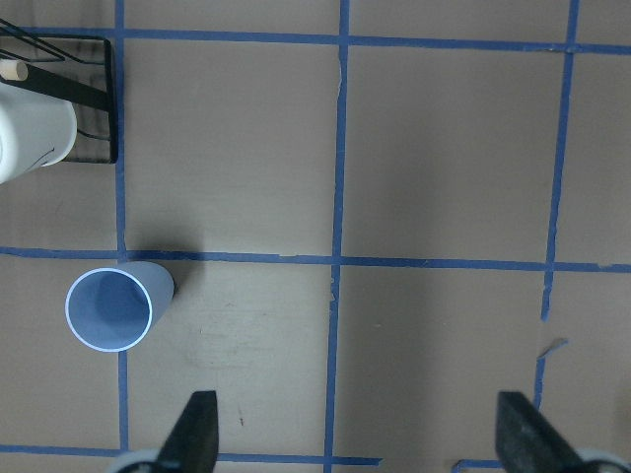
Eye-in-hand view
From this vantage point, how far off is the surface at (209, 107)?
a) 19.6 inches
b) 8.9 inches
a) 19.6 inches
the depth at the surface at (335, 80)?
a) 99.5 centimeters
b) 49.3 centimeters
b) 49.3 centimeters
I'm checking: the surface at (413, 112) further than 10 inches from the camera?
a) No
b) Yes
b) Yes
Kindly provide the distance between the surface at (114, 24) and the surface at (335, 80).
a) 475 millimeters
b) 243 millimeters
b) 243 millimeters
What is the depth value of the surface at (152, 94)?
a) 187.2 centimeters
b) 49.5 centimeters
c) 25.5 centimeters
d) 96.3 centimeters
b) 49.5 centimeters
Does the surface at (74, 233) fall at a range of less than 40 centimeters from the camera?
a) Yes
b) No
b) No
